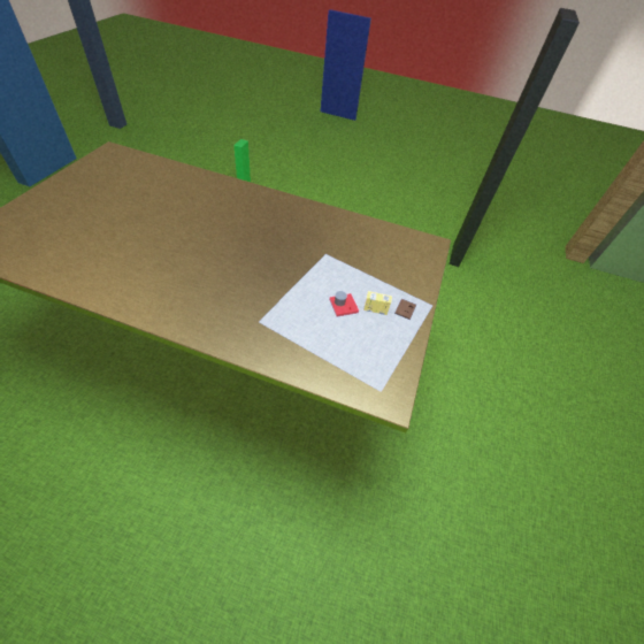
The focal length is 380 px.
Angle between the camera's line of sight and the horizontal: 51 degrees
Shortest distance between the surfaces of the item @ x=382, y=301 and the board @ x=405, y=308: 2 centimetres
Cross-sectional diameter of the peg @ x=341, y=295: 3 centimetres
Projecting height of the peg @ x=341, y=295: 3 centimetres
